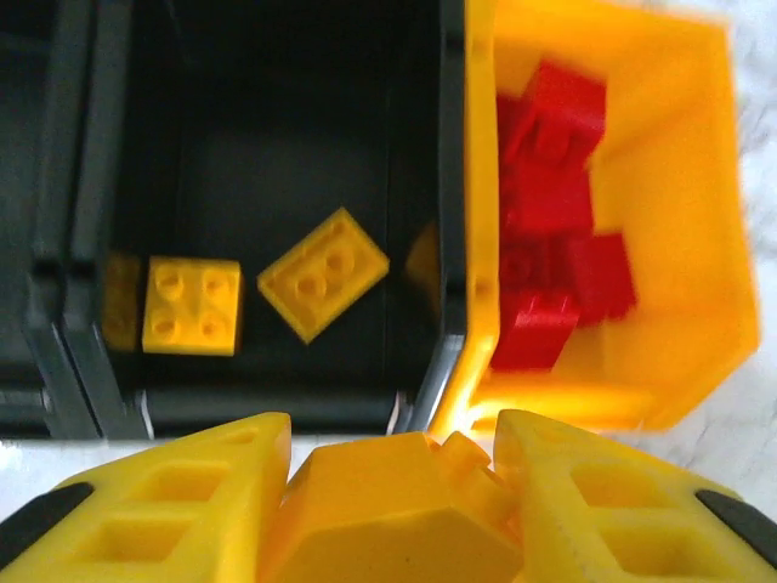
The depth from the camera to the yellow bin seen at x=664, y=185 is 8.6 in.
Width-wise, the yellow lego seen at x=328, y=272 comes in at 1.3 in.
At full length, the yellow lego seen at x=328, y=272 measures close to 2.0 in.
